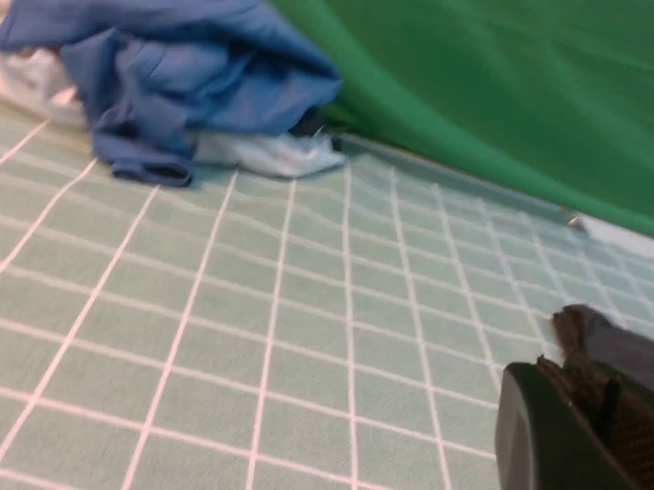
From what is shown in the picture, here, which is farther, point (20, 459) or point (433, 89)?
point (433, 89)

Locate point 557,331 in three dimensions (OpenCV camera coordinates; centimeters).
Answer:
(17.1, 6.4, 45.8)

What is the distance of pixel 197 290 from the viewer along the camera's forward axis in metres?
0.358

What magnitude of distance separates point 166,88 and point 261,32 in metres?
0.100

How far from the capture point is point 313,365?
33.9 cm

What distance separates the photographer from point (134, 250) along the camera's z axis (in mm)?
369

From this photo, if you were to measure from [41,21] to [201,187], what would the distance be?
0.169m

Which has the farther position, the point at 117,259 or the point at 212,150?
the point at 212,150

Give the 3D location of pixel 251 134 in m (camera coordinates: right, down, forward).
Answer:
(-0.060, -0.088, 0.487)

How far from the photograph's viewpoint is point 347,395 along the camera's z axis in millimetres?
329

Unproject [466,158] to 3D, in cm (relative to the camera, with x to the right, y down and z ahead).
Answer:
(15.3, -9.4, 67.4)

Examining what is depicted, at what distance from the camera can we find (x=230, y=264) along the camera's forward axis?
39.1 centimetres

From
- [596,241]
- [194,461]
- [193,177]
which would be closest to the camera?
[194,461]

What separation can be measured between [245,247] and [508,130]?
378 mm

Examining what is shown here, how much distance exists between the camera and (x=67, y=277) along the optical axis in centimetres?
33.0

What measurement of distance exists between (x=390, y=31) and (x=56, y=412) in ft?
1.624

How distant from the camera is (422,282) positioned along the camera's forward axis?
0.454 m

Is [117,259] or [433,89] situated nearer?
[117,259]

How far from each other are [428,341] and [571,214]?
0.368m

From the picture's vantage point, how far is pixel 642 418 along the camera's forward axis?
0.310 ft

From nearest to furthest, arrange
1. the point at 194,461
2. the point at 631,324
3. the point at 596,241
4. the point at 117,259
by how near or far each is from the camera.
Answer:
the point at 194,461 < the point at 117,259 < the point at 631,324 < the point at 596,241

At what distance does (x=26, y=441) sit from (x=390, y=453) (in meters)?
0.165

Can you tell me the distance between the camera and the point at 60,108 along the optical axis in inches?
18.15
